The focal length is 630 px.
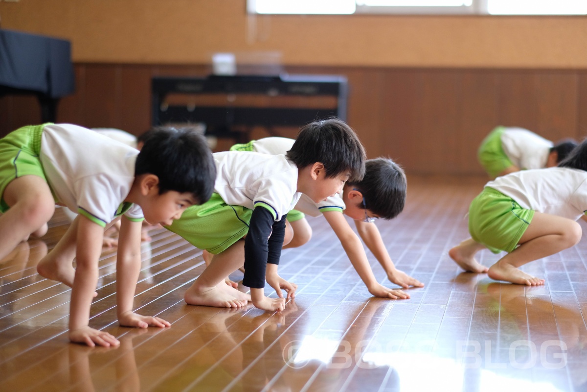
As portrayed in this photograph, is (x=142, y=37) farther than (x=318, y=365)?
Yes

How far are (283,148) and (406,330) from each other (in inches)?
33.9

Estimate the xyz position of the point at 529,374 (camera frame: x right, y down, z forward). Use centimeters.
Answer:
(50, 38, 134)

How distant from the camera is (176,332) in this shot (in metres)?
1.61

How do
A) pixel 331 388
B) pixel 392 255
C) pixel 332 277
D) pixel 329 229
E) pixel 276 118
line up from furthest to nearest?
pixel 276 118, pixel 329 229, pixel 392 255, pixel 332 277, pixel 331 388

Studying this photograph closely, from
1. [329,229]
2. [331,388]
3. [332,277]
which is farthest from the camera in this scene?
[329,229]

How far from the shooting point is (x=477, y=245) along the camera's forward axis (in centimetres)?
245

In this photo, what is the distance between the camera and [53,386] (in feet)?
4.08

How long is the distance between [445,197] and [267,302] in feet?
11.0

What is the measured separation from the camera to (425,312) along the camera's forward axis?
1.82m

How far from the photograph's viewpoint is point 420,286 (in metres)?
2.15

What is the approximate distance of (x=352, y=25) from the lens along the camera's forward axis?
267 inches

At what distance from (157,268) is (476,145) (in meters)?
5.05

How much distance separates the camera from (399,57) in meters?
6.76

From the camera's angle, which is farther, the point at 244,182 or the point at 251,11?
the point at 251,11

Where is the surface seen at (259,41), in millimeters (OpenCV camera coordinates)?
(-367, -1691, 6934)

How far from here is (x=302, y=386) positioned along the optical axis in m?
1.26

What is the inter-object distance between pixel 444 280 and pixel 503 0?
17.1ft

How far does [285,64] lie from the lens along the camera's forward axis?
22.8 feet

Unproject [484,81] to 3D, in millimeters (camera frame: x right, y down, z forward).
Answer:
(2009, -1210, 6672)

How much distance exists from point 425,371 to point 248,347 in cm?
42

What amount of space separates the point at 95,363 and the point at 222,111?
5.15 metres

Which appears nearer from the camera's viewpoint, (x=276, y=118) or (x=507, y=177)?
(x=507, y=177)
